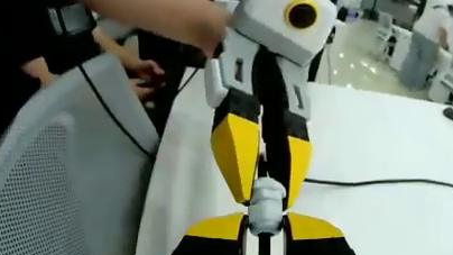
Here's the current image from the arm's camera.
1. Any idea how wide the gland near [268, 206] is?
1.6 cm.
